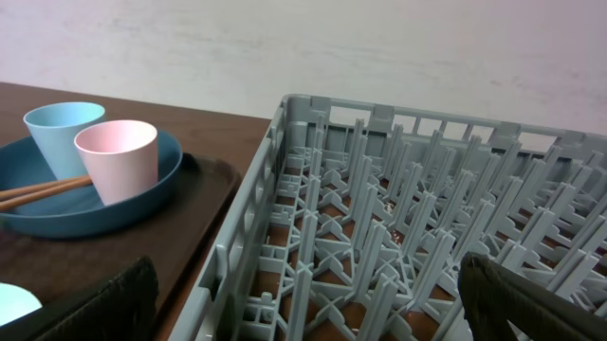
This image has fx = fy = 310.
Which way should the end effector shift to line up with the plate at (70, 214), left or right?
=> left
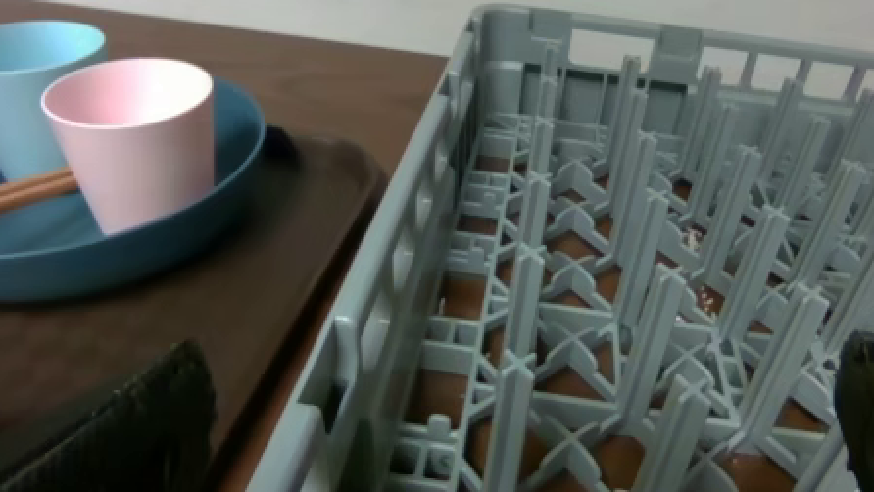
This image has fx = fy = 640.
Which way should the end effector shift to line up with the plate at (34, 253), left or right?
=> left
